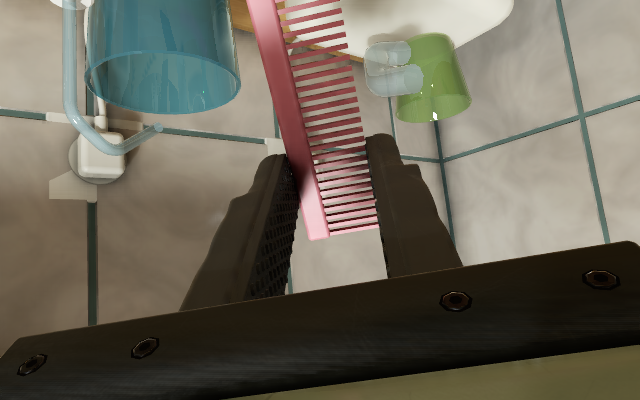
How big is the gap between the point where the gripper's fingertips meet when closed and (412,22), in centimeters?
26.4

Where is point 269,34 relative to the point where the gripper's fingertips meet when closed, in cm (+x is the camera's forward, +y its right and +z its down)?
(-2.6, -2.3, -4.7)

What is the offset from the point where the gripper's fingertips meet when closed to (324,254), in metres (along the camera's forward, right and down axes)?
(0.356, 0.001, 0.078)

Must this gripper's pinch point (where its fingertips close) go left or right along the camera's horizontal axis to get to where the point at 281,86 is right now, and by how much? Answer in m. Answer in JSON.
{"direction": "left", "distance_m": 0.019}

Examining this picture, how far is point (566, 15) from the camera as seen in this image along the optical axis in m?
0.56

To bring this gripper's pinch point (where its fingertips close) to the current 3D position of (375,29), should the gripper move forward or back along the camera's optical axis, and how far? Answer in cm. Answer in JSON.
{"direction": "forward", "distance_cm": 21.2}

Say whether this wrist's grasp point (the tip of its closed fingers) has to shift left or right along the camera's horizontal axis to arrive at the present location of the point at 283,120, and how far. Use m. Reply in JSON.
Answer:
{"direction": "left", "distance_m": 0.019}

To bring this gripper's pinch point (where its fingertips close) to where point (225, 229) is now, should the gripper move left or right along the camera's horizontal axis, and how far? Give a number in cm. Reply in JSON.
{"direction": "left", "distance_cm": 3.2}

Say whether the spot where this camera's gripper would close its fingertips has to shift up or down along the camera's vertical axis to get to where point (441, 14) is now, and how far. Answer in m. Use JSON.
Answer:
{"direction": "up", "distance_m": 0.148}

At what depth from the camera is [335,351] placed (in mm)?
63

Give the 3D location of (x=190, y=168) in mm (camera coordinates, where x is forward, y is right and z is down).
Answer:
(461, -134, -33)

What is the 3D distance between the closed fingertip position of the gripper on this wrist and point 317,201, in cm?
1.4

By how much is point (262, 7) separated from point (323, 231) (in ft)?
0.30

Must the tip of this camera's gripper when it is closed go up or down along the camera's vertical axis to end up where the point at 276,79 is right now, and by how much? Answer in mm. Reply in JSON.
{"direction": "up", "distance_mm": 33}

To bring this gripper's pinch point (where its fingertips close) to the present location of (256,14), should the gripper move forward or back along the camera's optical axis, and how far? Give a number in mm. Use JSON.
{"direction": "back", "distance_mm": 29}

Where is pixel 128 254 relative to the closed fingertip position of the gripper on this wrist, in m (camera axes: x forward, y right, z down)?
(0.225, -0.181, 0.062)

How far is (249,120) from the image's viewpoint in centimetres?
51.5

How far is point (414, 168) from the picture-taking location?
0.456 feet
